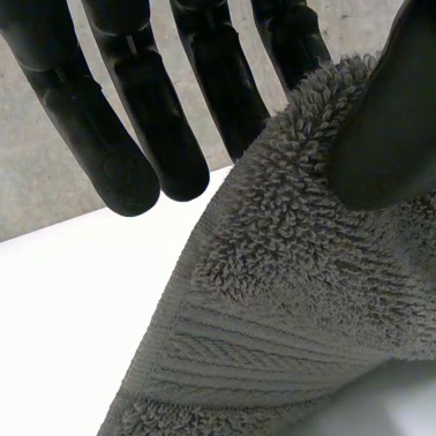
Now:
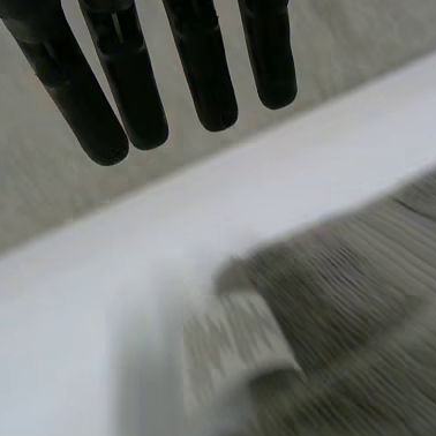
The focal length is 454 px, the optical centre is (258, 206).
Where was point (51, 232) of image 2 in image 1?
[60, 224]
